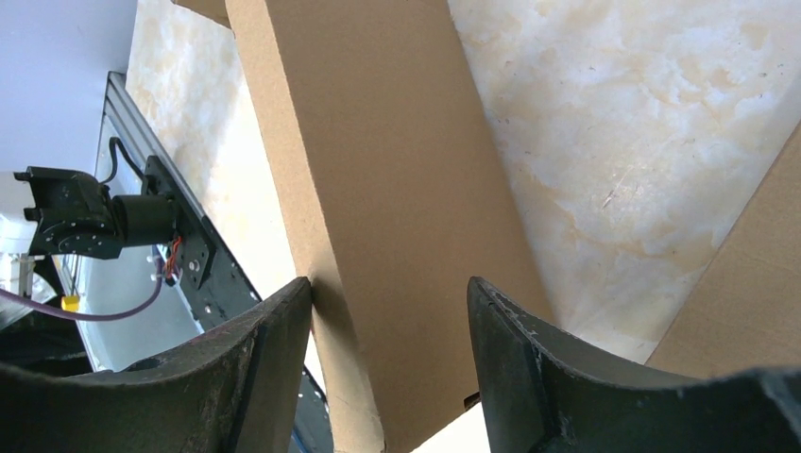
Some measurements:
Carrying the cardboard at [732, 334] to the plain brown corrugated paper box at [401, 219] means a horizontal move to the left in the frame.
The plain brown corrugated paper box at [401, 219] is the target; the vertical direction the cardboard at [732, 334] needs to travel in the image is up.
